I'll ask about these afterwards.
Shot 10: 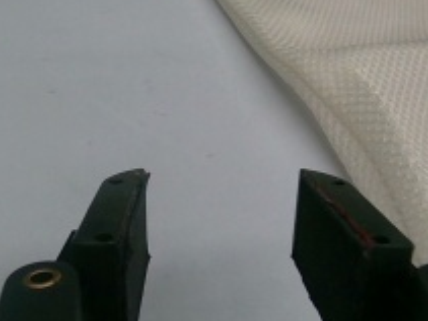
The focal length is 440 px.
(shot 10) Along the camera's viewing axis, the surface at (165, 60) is 24cm out.
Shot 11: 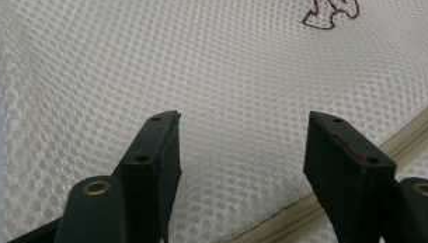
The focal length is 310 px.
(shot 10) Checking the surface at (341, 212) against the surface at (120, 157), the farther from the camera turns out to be the surface at (120, 157).
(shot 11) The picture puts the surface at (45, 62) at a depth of 13cm.
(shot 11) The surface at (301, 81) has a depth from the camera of 16cm.
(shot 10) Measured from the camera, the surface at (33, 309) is 6cm away.
